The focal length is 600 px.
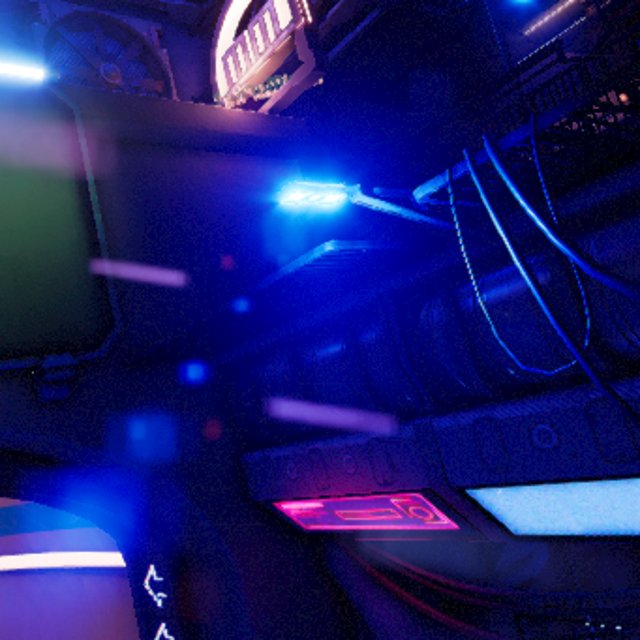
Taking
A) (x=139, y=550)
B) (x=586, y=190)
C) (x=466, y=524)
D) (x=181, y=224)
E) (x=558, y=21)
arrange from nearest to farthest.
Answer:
(x=586, y=190)
(x=466, y=524)
(x=181, y=224)
(x=139, y=550)
(x=558, y=21)

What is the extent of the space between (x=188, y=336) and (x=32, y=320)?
2.80m

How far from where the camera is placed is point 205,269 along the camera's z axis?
13490 mm

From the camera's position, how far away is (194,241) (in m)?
13.5

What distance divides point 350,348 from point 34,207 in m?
6.31

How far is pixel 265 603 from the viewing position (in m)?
12.1

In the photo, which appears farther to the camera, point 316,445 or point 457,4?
point 457,4

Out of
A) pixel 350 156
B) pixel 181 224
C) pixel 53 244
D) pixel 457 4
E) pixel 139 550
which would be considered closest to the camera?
pixel 53 244

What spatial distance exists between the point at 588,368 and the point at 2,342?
8.64m

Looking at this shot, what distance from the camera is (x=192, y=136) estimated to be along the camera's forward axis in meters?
14.0

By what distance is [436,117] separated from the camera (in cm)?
2783

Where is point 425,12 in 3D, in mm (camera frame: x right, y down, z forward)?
(3269, -10220, 21175)

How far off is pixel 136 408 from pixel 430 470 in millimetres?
5726

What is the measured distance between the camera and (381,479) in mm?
9756

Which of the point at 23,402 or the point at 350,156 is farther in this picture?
the point at 350,156

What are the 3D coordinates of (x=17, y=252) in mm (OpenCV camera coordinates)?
(-5441, -1202, 10044)

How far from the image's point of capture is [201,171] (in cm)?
1424

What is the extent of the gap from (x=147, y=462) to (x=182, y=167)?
6.90 metres

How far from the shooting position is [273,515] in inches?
494

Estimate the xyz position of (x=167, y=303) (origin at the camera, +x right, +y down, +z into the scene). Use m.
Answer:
(-3.34, -0.34, 12.57)

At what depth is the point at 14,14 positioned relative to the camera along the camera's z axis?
1541cm

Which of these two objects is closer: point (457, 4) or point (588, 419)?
point (588, 419)

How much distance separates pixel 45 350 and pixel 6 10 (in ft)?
36.3
